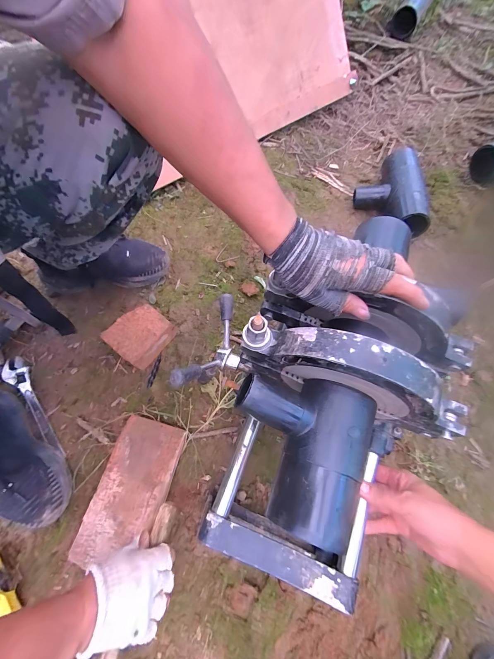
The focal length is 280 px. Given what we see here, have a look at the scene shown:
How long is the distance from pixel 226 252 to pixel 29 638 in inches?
26.46

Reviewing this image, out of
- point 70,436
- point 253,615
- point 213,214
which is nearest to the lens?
point 253,615

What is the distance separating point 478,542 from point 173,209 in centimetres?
85.0

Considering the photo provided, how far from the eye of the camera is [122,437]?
511 mm

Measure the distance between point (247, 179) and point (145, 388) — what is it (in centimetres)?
47.8

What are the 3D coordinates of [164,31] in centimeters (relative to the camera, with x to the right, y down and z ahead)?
(-6.3, -22.8, 21.5)

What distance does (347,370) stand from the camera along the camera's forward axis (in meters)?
0.287

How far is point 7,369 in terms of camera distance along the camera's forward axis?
0.582 m

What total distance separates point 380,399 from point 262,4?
3.222 ft

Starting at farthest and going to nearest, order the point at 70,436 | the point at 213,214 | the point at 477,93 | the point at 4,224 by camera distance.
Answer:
the point at 477,93
the point at 213,214
the point at 70,436
the point at 4,224

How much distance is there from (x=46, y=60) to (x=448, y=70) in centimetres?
154.8

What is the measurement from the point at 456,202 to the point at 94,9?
924 mm

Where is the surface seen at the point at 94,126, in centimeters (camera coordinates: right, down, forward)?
(-14.1, -18.8, 26.0)

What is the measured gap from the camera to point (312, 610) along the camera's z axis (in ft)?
1.514

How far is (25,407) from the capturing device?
570mm

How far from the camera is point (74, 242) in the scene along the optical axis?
45.8 centimetres

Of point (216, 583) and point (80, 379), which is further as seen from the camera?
point (80, 379)

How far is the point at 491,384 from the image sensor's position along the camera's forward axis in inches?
23.80

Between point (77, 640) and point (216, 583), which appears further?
point (216, 583)

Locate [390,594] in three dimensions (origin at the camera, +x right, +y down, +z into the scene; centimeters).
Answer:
(24.4, 45.1, 47.8)

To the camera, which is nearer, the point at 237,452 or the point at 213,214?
the point at 237,452

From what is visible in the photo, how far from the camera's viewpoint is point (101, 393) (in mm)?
581

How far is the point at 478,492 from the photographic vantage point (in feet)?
1.740
